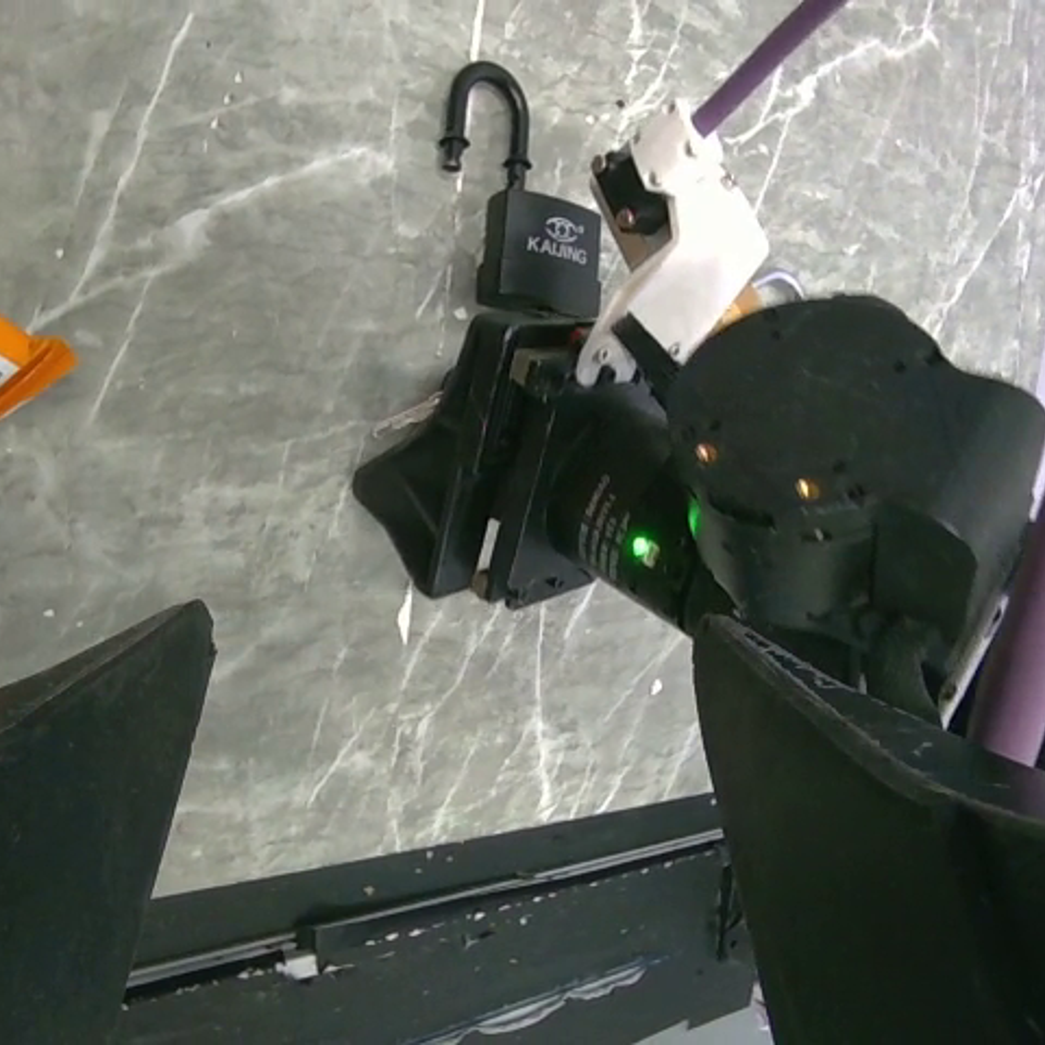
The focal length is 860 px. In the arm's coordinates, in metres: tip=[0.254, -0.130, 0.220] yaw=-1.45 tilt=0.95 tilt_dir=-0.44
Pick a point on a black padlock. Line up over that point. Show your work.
Black padlock: at (538, 266)
Going straight down, the gripper lands at: (137, 520)
Offset right in the picture ≈ 0.164 m
Offset up in the picture ≈ 0.105 m
Picture right, in the arm's axes = (cos(yaw), sin(yaw)) = (cos(-1.45), sin(-1.45)) = (0.121, -0.993)
Picture up, in the arm's axes = (-sin(yaw), cos(yaw)) = (0.993, 0.121)
Move = offset right · picture right + offset up · picture up = 0.164 · (0.121, -0.993) + 0.105 · (0.993, 0.121) = (0.124, -0.150) m
New position = tip + move = (0.254, -0.130) + (0.124, -0.150) = (0.378, -0.280) m
Length of the move = √(0.124² + (-0.150)²) = 0.195 m
Lined up before moving (within 0.02 m)? 0.195 ≥ 0.02, so no
